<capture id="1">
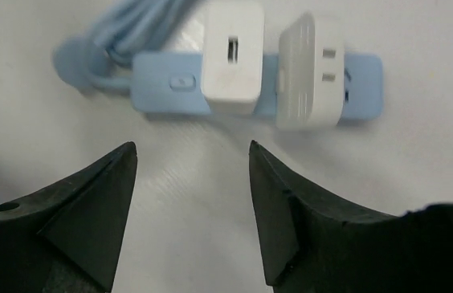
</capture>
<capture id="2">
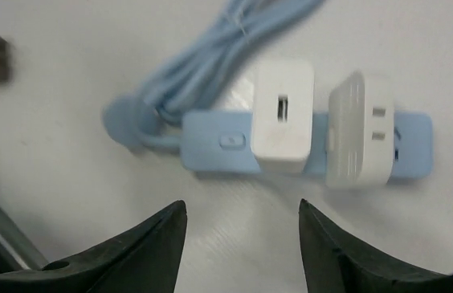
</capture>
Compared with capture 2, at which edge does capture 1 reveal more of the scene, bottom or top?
bottom
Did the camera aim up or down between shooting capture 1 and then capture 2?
up
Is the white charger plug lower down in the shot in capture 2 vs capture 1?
yes
